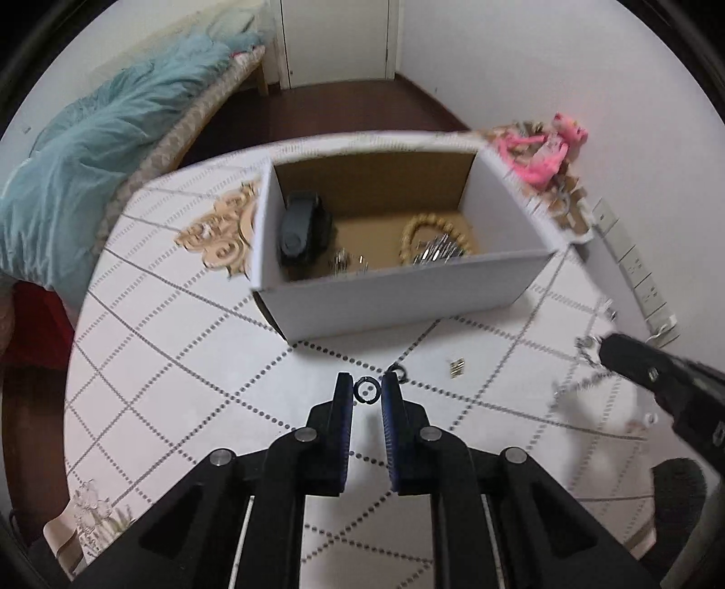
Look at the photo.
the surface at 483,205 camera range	0.213 m.
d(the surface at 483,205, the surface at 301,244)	0.156 m.
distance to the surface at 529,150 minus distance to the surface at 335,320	0.526 m.
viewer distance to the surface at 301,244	0.173 m.
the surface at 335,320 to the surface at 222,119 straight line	2.028 m.
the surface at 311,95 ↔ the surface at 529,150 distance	1.588 m.
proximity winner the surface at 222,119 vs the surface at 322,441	The surface at 322,441.
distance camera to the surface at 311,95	1.530 m.
